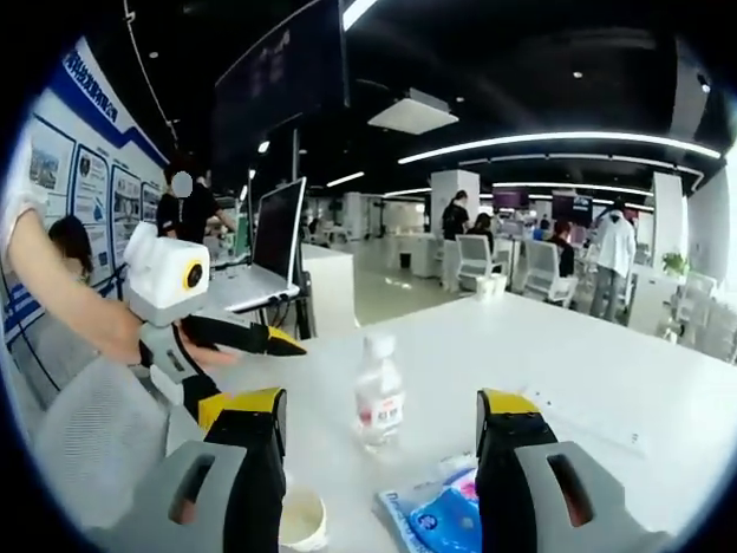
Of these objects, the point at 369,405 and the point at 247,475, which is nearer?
the point at 247,475

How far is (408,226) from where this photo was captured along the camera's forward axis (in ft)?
17.146

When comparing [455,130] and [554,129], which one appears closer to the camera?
[554,129]

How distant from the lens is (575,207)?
2208 mm

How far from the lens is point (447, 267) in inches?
133.35

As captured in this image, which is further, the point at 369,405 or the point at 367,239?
the point at 367,239

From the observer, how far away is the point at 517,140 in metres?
3.143

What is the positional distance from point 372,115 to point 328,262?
231.4cm

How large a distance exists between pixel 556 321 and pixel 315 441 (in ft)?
2.543

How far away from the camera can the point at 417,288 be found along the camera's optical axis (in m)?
3.737

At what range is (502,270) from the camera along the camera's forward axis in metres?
2.846

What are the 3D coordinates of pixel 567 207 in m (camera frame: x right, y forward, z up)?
(2.483, 2.306, 0.898)

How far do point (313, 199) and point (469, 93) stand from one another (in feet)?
11.766

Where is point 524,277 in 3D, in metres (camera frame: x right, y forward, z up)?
(1.744, 2.394, 0.004)

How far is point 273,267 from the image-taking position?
601mm

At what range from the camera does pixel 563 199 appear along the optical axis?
2.349 m

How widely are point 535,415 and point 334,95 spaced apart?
0.503 m

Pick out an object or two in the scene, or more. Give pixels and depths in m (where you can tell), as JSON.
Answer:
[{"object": "bottle", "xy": [379, 403], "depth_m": 0.244}, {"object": "table", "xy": [602, 362]}, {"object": "laptop", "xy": [278, 246], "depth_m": 0.580}]
